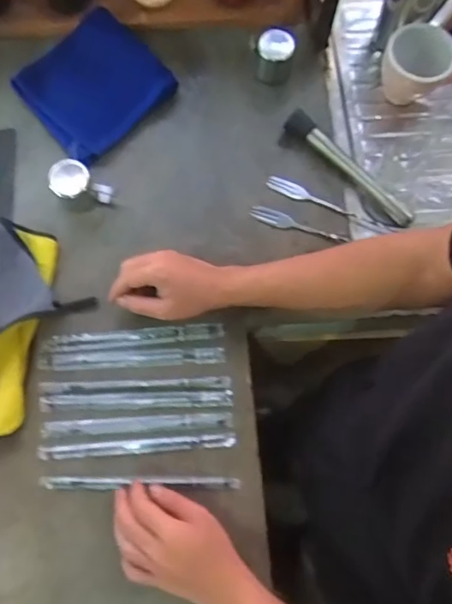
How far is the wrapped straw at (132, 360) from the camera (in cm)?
58.5
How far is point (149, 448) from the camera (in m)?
0.553
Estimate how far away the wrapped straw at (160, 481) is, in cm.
54.4
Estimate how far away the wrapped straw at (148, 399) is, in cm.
56.9
